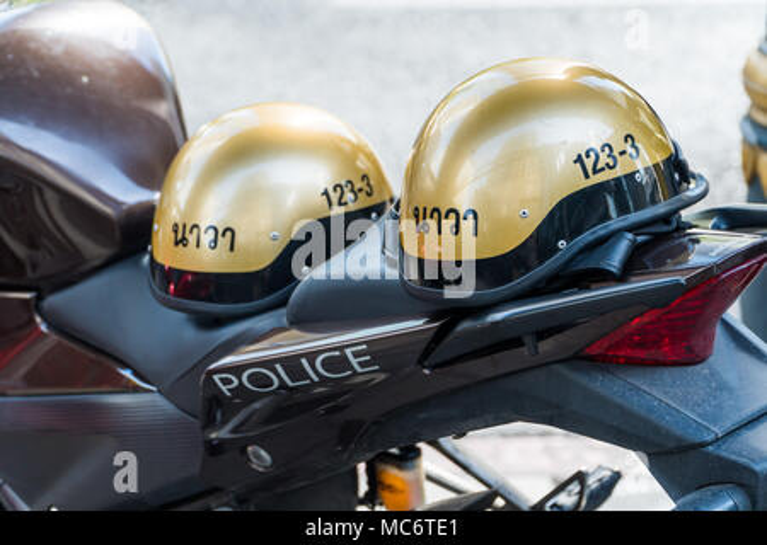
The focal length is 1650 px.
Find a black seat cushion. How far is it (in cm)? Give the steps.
Position in the image: (149, 329)
Edge pixels: (45, 298), (283, 326)
Span in pixels = sqrt((283 - 45)^2 + (326 - 298)^2) = 240 px
Physical span ≈ 25.7 cm
Depth = focal length * physical span / span in pixels = 1650 * 25.7 / 240 = 176.7 cm
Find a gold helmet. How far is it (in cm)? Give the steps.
Position in the image: (532, 177)
Edge pixels: (403, 242), (658, 120)
Span in pixels = sqrt((658 - 403)^2 + (242 - 120)^2) = 283 px
Physical span ≈ 24.6 cm
Depth = focal length * physical span / span in pixels = 1650 * 24.6 / 283 = 143.4 cm
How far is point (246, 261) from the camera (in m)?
1.647
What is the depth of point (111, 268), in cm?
185.2
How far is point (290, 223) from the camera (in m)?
1.646
